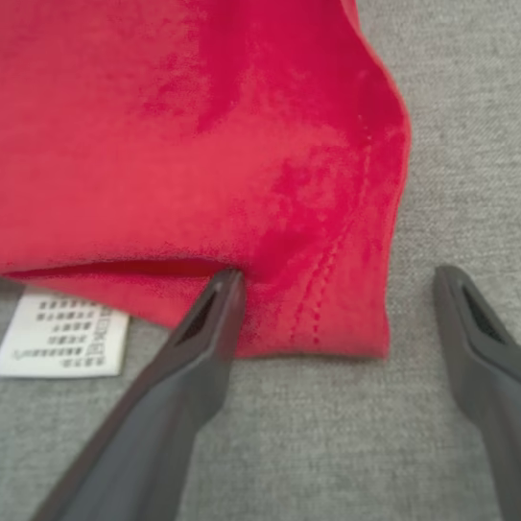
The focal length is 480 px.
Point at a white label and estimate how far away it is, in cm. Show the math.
Pixel: (60, 333)
Edge pixels: (54, 378), (72, 297)
Size in pixels = sqrt((72 - 54)^2 + (378 - 297)^2) = 83 px
Physical size: about 1.8 cm
Distance = focal length * physical size / size in pixels = 480 * 1.8 / 83 = 10.4 cm
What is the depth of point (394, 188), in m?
0.105
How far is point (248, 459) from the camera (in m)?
0.088
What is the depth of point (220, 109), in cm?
12.2
